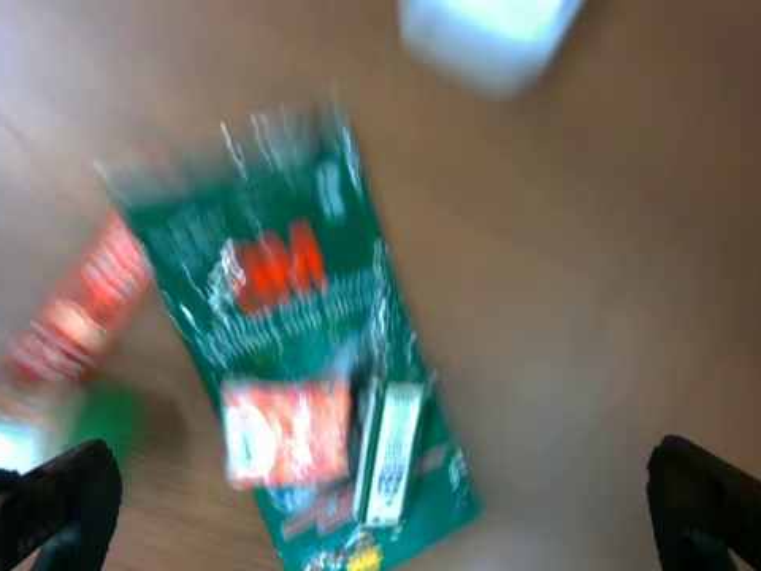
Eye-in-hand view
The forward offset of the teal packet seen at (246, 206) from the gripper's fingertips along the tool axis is 22.6 cm.
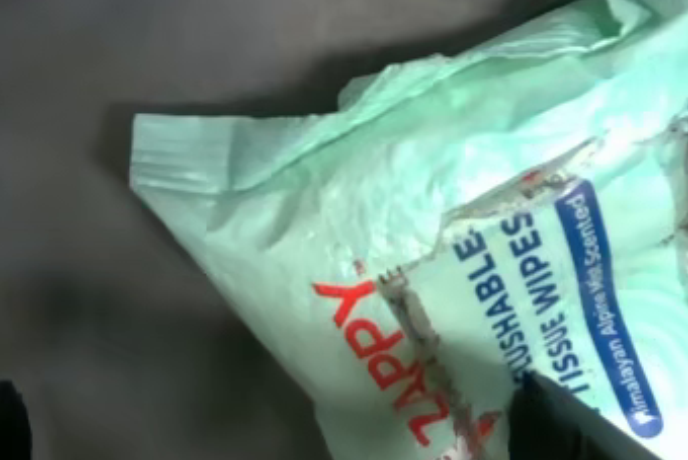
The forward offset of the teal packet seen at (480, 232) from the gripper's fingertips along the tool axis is 0.6 cm.
